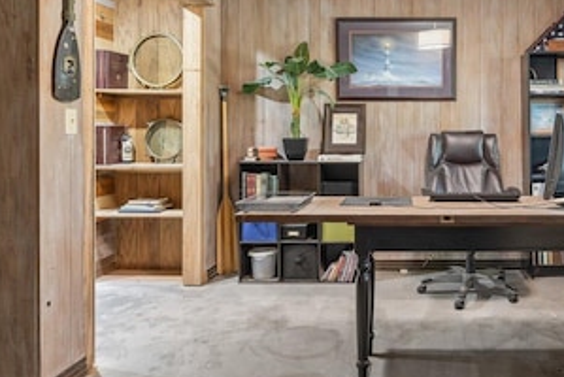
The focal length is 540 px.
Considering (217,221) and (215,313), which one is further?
(217,221)

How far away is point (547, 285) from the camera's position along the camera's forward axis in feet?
12.1

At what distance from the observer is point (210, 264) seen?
4400 millimetres

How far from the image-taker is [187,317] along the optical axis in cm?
359

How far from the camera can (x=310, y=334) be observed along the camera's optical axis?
3.12 m

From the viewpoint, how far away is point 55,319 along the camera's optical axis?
265 cm

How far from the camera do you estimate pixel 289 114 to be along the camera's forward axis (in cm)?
454

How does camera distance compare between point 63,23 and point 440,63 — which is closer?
point 63,23

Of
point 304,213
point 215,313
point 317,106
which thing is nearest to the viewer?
point 304,213

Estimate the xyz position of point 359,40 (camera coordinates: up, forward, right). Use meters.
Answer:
(1.22, 4.30, 0.64)

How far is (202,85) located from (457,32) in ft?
6.68

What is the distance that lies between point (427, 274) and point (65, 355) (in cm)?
250

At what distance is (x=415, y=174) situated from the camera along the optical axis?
14.3ft

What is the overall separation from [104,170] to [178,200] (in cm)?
59

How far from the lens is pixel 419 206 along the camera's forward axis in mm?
2448

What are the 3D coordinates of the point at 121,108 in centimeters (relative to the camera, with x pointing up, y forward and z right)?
(66, 465, -122)

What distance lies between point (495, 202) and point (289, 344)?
1.34 m

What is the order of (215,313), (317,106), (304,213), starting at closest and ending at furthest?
(304,213) < (215,313) < (317,106)

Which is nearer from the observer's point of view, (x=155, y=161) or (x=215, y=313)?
(x=215, y=313)

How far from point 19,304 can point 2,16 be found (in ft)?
3.90

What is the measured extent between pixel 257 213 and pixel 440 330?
135 centimetres

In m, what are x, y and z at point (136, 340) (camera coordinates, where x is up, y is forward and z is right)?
(-0.81, 3.27, -0.74)

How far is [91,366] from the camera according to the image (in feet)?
9.53
